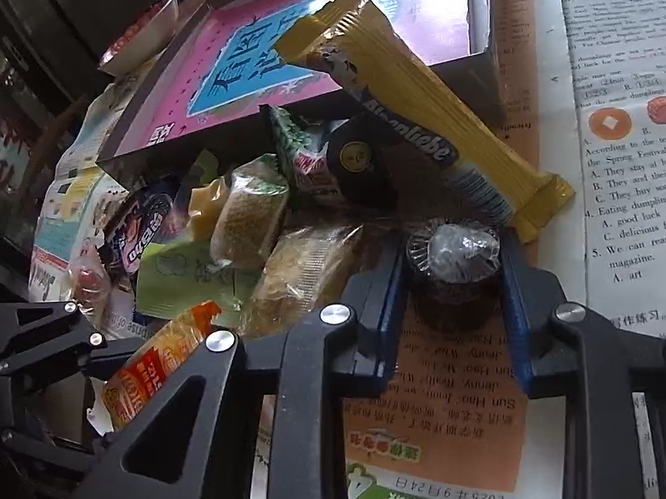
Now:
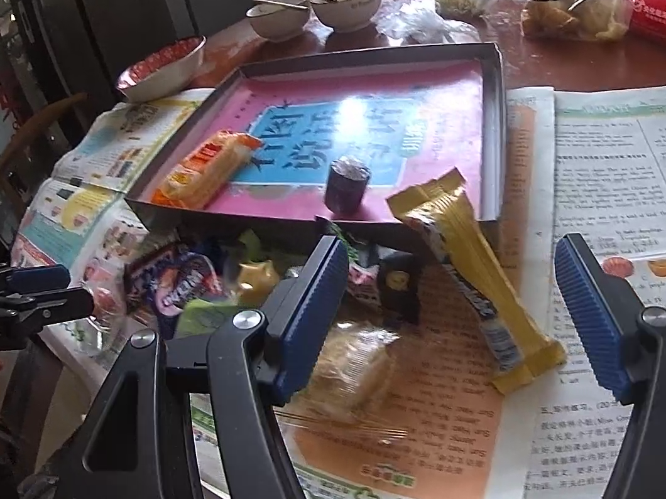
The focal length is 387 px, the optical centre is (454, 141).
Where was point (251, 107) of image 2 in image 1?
[221, 35]
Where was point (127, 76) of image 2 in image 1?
[109, 55]
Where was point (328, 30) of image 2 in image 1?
out of view
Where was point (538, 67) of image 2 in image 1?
out of view
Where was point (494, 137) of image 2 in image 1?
out of view
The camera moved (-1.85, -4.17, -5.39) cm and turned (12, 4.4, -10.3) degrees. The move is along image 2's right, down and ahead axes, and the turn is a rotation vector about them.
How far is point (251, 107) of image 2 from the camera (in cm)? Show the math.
Same point in image 1: (221, 35)
Lens distortion: too large to triangulate
Depth by eye ≈ 37.3 cm
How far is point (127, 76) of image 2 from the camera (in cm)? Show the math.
Same point in image 1: (109, 55)
Lens distortion: too large to triangulate
Depth by eye ≈ 45.6 cm
